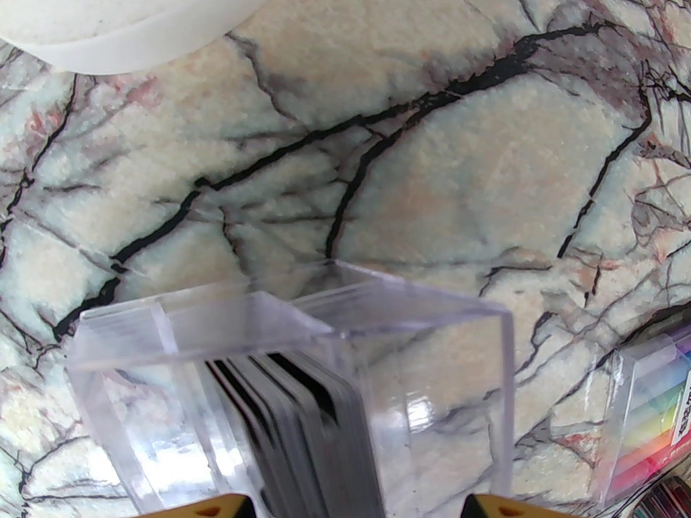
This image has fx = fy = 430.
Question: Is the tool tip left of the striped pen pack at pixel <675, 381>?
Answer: yes

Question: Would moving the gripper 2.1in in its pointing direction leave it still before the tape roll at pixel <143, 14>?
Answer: no

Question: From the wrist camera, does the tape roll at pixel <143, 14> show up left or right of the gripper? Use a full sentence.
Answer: Relative to my fingers, the tape roll at pixel <143, 14> is on my left.

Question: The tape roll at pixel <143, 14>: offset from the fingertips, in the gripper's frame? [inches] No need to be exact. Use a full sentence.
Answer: Measured from the fingertips in the gripper frame, the tape roll at pixel <143, 14> lies 2in left, 4in up and 2in forward.

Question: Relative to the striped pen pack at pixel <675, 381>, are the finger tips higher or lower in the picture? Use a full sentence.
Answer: The finger tips are lower in the picture.

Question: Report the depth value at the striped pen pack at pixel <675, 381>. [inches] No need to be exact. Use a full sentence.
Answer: The depth of the striped pen pack at pixel <675, 381> is 6in.

